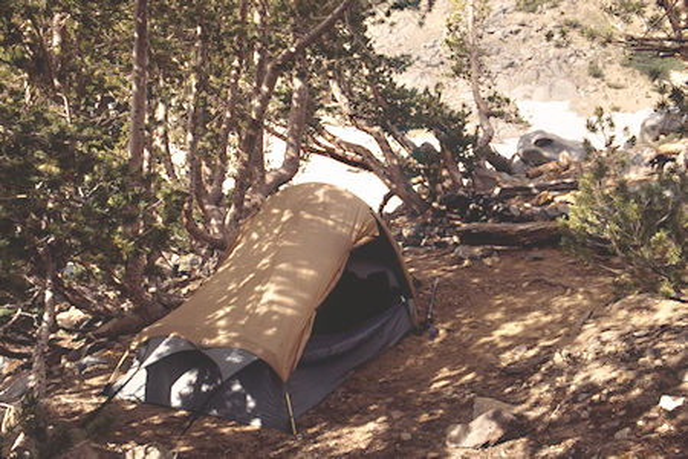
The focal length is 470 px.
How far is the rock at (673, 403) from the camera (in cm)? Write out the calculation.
Edges: (658, 401), (684, 404)
Physical span ≈ 23.0 cm
Span in the image = √((684 - 658)² + (404 - 401)²) = 26 px
Depth = focal length × physical span / span in the image = 470 × 23.0 / 26 = 415.8 cm
